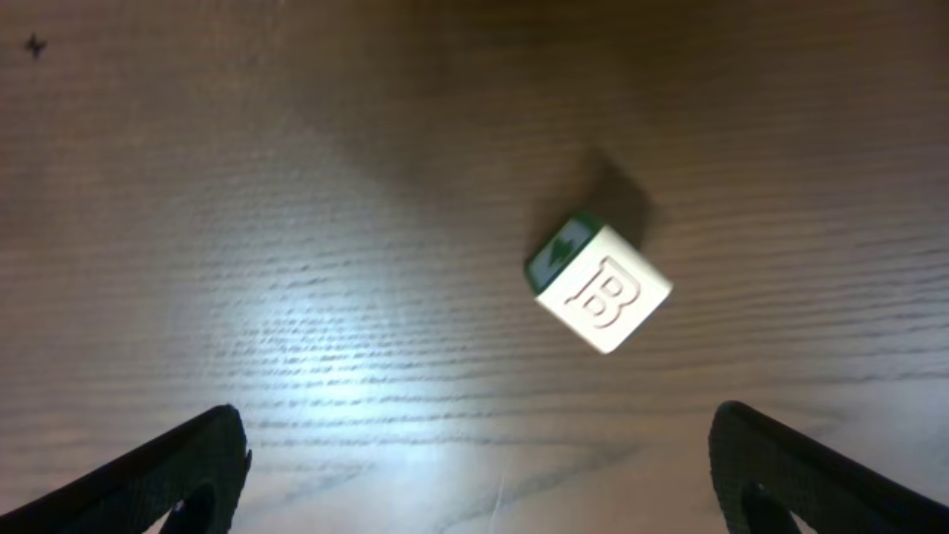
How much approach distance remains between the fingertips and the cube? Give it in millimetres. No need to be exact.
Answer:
55 millimetres
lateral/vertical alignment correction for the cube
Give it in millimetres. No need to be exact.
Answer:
38 millimetres to the right and 6 millimetres up
